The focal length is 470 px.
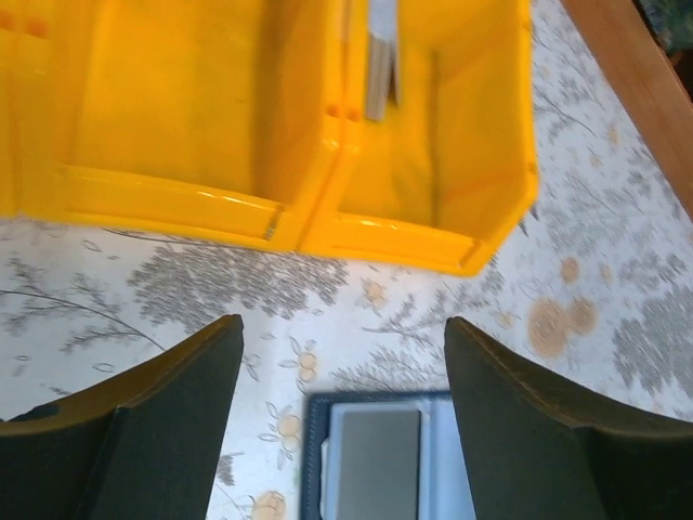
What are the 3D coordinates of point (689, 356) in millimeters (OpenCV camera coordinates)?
(324, 92, 431)

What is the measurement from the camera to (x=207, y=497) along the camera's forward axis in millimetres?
111

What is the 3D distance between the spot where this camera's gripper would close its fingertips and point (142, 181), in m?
0.109

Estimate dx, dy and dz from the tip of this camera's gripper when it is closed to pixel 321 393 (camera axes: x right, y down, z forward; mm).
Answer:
(-14, 57, 119)

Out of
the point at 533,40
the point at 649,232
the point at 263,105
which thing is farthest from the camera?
the point at 649,232

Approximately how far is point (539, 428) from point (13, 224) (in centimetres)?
23.8

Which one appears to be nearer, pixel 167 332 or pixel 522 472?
pixel 522 472

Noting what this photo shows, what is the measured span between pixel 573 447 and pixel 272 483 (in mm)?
222

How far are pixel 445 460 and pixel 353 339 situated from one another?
9.7 cm

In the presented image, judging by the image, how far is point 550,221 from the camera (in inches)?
14.69

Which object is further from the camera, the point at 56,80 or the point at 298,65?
the point at 298,65

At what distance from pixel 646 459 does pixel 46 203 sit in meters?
0.214

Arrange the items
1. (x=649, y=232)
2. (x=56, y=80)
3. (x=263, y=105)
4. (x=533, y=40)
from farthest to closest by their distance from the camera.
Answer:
(x=649, y=232) → (x=533, y=40) → (x=263, y=105) → (x=56, y=80)

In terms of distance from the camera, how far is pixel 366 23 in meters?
0.220

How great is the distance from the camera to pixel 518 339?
0.341m

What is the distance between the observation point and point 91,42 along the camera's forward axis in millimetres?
238

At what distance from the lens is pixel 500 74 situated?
0.279 meters

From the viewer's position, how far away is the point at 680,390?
16.49 inches

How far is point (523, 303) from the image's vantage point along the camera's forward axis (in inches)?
13.69

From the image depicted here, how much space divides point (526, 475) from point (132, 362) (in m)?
0.204

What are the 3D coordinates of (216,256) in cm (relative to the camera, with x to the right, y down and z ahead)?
(-7.1, -0.2, 25.4)

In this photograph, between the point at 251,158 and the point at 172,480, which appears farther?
the point at 251,158

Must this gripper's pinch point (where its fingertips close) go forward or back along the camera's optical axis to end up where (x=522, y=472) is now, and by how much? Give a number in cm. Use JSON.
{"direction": "back", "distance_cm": 6.7}

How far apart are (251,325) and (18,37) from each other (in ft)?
0.528

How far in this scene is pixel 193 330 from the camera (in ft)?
0.800

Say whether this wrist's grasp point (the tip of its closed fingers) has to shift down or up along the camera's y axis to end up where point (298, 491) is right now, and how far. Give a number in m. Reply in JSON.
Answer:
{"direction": "down", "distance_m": 0.108}

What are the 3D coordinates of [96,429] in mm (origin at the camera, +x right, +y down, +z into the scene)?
(-34, 23, 63)
